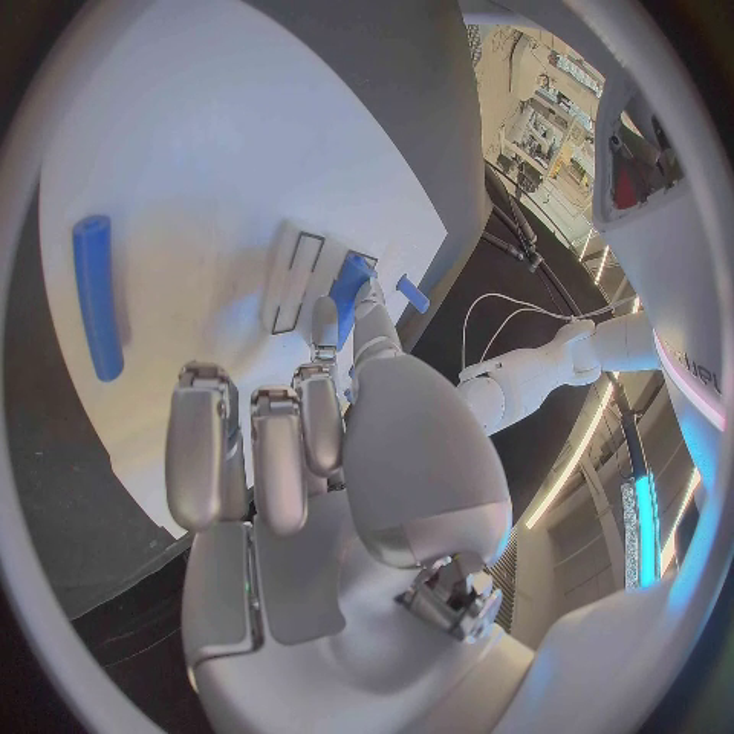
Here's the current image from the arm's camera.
For this image, determine the depth of the surface at 326,250. Measure in millimeters. Answer in a sentence. Along the camera's viewing axis, the surface at 326,250 is 116 mm out.
The surface at 198,243 closer than the surface at 282,370? True or false? true
does the surface at 402,279 sit closer to the lens than the surface at 198,237 does
True or false? false
Depth to the surface at 334,150, please. Measure in millimeters. Answer in a sentence. The surface at 334,150 has a depth from the camera of 87 mm.
